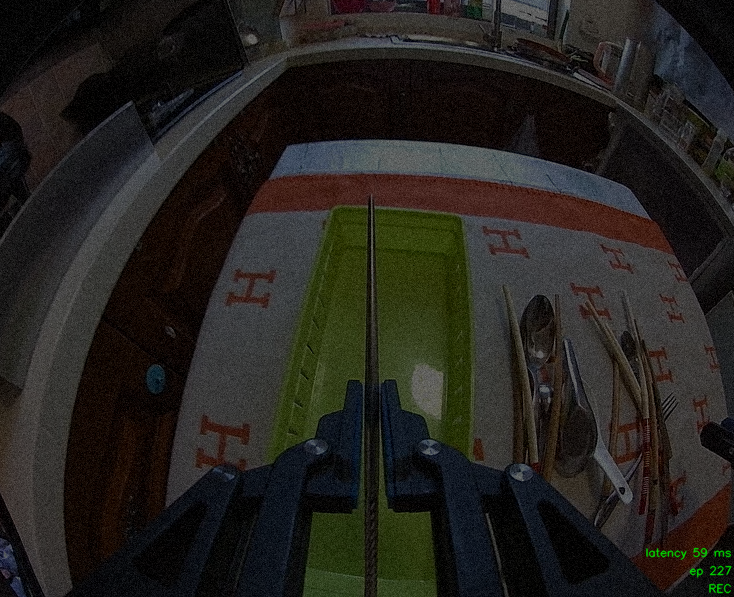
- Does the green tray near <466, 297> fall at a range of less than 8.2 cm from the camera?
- No
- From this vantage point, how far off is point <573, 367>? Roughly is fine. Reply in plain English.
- Depth: 20 cm.
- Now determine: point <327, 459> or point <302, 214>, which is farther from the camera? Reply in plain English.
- I'd go with point <302, 214>.
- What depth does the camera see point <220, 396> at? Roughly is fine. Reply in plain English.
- Estimated at 21 cm.
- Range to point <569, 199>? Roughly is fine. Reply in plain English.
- 34 cm or so.
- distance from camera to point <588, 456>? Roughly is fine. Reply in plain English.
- Somewhere near 15 cm.
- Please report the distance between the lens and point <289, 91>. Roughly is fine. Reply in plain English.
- Maybe 71 cm.
